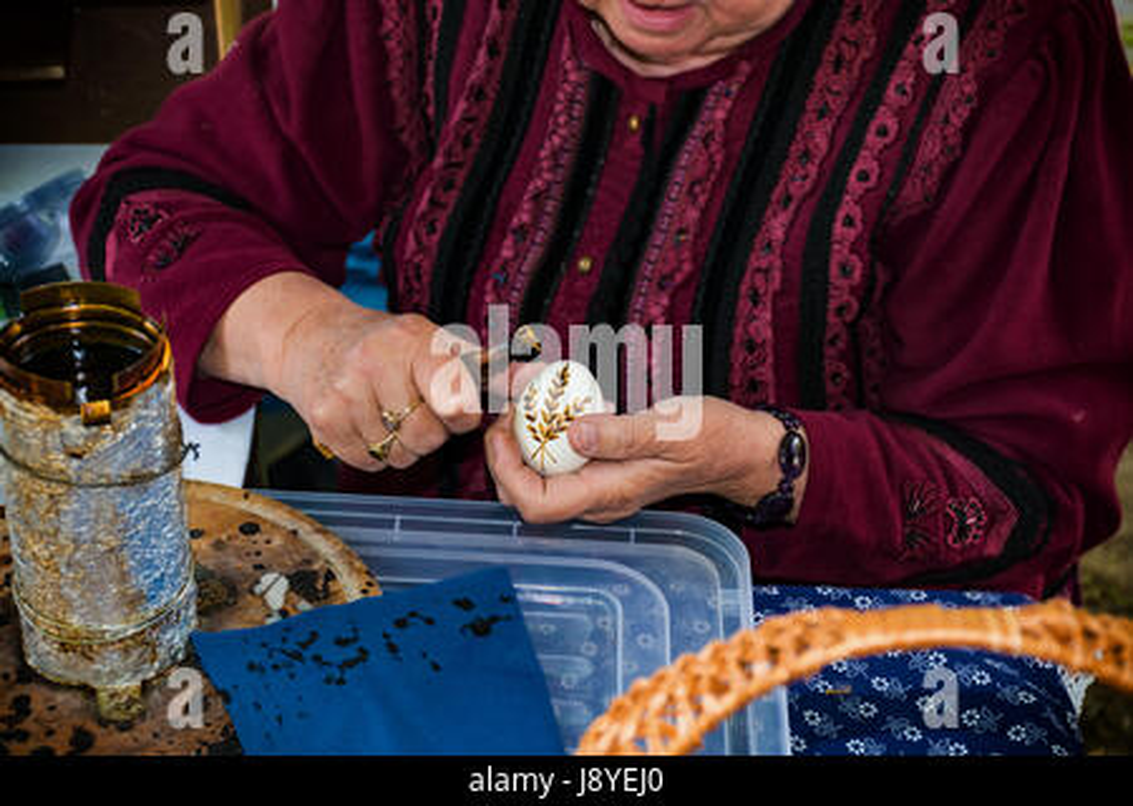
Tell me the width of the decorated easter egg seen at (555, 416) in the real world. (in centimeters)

4.1 cm.

